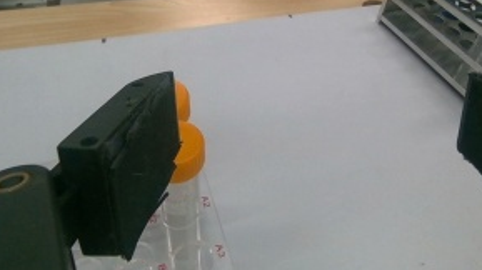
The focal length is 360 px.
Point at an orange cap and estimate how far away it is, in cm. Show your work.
Pixel: (189, 159)
Edges: (186, 181), (194, 125)
Size in the image = sqrt((194 - 186)^2 + (181 - 125)^2) = 57 px
Real size: about 2.0 cm
Depth = focal length * real size / size in the image = 360 * 2.0 / 57 = 12.6 cm
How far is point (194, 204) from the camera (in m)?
0.162
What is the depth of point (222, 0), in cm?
46.4
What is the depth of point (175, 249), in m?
0.152
